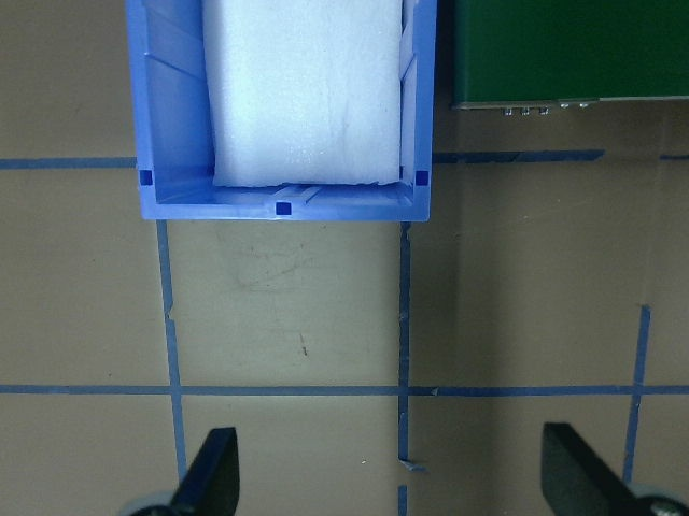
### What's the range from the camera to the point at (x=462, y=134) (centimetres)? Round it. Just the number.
47

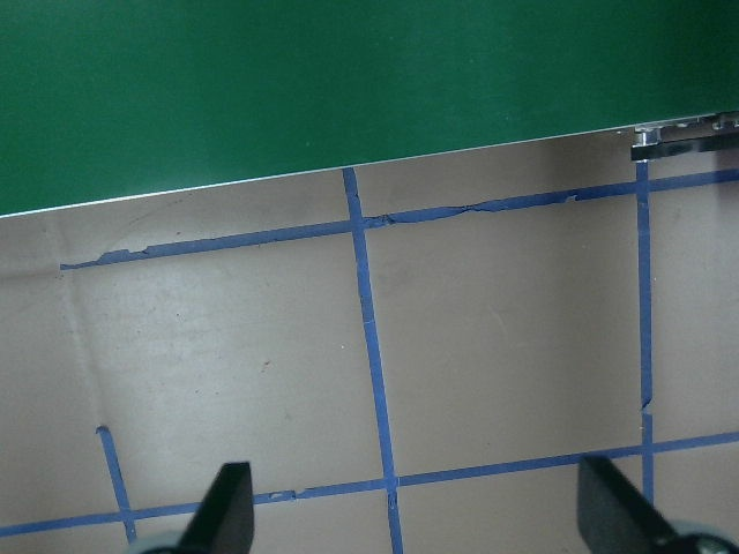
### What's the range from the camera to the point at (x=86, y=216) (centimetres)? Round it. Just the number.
44

